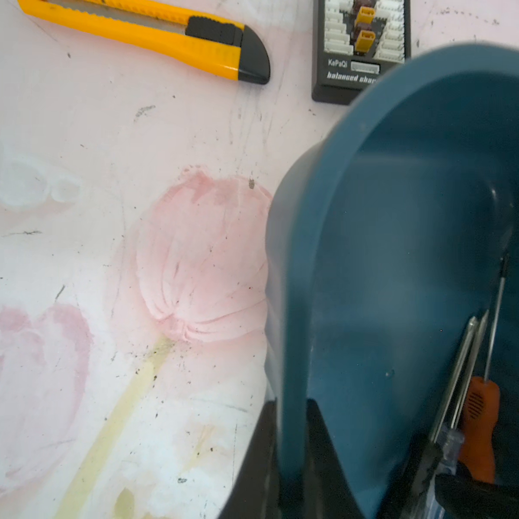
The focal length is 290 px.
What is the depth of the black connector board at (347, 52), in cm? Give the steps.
Physical size ≈ 7.0 cm
Opposite edges: (313, 52), (409, 52)
Size in pixels = 409 - 313 = 96 px
Depth = focal length * physical size / size in pixels = 290 * 7.0 / 96 = 21.1 cm
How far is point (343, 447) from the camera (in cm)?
16.5
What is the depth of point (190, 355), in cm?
18.3
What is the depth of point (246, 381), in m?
0.186
